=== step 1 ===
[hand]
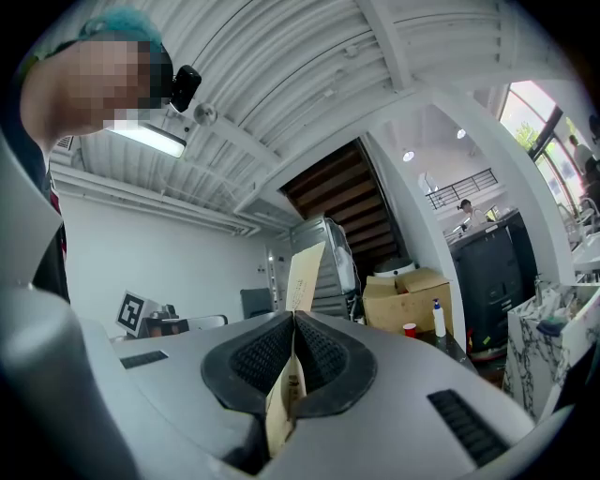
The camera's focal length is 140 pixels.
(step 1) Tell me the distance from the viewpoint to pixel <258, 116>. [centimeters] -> 116
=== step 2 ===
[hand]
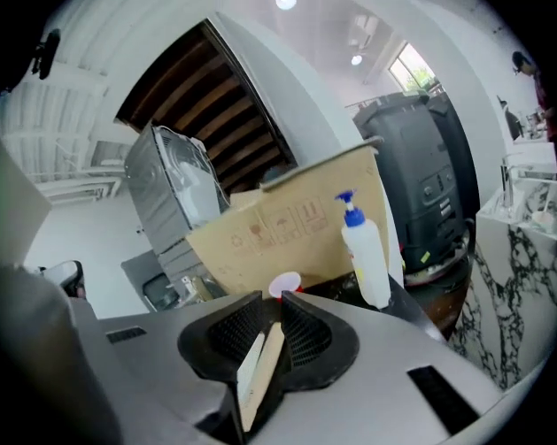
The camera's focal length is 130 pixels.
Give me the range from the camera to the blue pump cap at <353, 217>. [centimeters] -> 18
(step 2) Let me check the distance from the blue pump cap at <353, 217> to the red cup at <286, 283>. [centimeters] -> 19
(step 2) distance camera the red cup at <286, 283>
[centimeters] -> 27
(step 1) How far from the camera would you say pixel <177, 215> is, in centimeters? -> 183
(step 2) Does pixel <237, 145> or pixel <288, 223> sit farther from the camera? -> pixel <237, 145>
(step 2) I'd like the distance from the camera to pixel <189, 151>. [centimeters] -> 84
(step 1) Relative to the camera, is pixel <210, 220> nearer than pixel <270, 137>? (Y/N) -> N.
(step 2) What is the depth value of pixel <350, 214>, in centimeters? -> 19
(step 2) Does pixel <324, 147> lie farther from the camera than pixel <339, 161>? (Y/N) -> Y.
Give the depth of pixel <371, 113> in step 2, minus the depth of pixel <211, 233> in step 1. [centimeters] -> -187
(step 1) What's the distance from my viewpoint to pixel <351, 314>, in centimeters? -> 110
